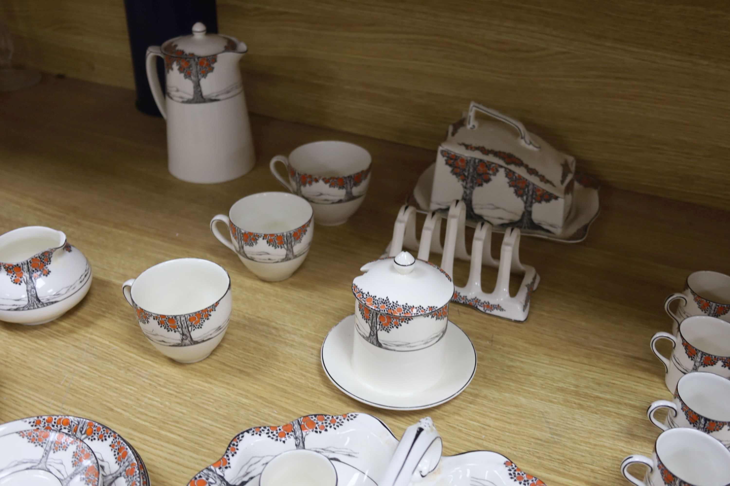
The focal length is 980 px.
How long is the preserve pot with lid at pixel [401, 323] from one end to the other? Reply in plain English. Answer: Estimated 0.113 meters.
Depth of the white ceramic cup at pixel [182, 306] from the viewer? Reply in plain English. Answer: 0.874 meters from the camera.
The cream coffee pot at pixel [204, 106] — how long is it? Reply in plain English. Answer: Maybe 0.167 meters.
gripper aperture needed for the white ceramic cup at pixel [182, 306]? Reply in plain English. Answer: Somewhere near 0.089 meters.
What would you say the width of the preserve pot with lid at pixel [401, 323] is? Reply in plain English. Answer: Around 0.073 meters, I'd say.
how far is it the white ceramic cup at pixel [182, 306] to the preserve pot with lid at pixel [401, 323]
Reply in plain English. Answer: 0.216 meters or so.
